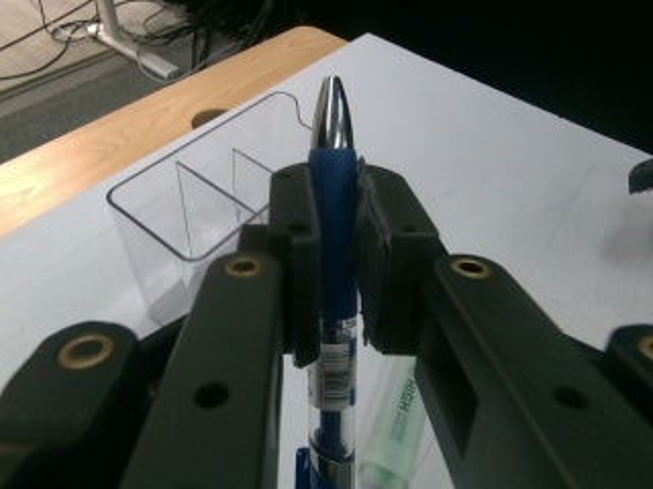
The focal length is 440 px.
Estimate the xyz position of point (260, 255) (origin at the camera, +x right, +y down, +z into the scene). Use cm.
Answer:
(-1.2, 0.2, 7.7)

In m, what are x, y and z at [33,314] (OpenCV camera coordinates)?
(-0.180, 0.043, 0.261)

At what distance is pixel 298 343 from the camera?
8.1cm

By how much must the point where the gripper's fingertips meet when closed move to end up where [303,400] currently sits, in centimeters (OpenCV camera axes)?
(-1.2, 9.3, 14.3)

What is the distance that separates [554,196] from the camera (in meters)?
0.400

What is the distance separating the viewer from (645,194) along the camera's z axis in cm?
41.8

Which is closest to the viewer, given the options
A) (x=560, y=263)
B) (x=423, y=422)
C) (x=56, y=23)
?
(x=423, y=422)

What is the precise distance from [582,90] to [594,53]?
8.0cm

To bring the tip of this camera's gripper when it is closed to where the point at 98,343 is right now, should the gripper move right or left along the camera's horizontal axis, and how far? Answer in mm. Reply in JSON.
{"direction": "left", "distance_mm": 31}

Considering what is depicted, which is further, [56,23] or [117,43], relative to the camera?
[56,23]

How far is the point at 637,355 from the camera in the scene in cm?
6.3

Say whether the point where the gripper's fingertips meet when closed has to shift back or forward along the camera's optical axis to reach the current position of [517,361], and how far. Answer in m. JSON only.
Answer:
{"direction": "back", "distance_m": 0.050}

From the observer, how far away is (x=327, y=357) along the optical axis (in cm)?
10.1

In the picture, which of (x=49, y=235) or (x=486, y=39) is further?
(x=486, y=39)

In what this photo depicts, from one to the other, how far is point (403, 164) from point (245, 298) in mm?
355

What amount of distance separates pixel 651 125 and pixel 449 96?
76.2cm

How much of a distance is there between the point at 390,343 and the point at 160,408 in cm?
4.8

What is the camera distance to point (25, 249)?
0.292 metres

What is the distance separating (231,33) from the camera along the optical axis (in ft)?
6.280

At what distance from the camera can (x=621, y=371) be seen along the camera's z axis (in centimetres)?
6.3

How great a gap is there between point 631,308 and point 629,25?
0.874m

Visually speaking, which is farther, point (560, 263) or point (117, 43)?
point (117, 43)

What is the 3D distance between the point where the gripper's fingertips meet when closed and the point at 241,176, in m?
0.175

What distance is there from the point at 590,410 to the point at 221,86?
50.2 centimetres

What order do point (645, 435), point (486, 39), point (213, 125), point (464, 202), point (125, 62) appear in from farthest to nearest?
point (125, 62)
point (486, 39)
point (213, 125)
point (464, 202)
point (645, 435)

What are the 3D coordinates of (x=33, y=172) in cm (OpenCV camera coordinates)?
(-25.4, -6.3, 36.8)

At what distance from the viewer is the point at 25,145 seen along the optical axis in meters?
1.322
